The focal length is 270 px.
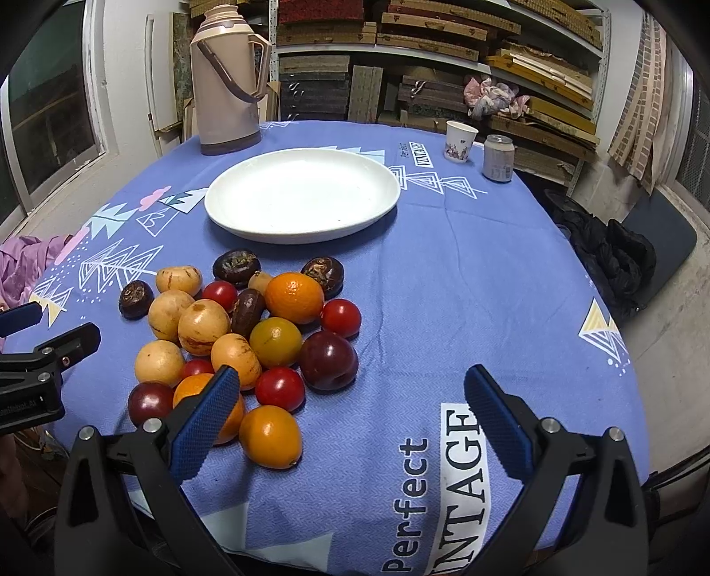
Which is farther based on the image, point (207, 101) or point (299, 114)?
point (299, 114)

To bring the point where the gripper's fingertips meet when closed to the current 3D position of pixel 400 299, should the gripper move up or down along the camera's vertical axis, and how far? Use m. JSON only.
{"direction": "up", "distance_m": 0.030}

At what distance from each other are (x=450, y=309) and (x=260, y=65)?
2.029 ft

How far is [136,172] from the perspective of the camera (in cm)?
107.7

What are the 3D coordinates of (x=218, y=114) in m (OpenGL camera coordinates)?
(-0.292, 0.391, -0.453)

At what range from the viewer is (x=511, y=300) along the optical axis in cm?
25.0

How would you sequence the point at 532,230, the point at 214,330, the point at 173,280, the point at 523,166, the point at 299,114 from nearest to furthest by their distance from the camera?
1. the point at 214,330
2. the point at 173,280
3. the point at 532,230
4. the point at 523,166
5. the point at 299,114

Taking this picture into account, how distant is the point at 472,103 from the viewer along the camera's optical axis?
1041 millimetres

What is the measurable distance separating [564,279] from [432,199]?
227 mm

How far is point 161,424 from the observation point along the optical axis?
61mm

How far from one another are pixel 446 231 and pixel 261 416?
29.5 centimetres

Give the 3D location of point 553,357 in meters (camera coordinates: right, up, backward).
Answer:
(0.193, -0.063, -0.201)

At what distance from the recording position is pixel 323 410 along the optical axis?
17.3 cm

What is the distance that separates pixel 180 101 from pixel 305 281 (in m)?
1.831

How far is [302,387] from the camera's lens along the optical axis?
168 millimetres

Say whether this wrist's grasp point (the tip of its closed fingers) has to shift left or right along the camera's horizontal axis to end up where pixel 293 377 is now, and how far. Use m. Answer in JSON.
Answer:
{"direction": "left", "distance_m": 0.038}

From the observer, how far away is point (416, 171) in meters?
0.455

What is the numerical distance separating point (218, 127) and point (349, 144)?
305mm

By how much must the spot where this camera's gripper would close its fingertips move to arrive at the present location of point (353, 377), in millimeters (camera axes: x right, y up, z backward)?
(1, -22, -49)

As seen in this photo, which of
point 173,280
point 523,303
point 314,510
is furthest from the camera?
point 523,303

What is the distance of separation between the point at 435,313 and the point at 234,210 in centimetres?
27.6

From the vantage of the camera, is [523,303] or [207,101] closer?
[523,303]

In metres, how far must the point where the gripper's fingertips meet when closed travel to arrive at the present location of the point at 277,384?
0.061

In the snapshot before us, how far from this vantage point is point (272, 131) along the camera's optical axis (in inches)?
23.96

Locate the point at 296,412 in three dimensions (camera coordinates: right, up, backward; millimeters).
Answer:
(-38, -83, -172)

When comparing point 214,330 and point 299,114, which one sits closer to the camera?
point 214,330

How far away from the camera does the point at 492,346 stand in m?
0.212
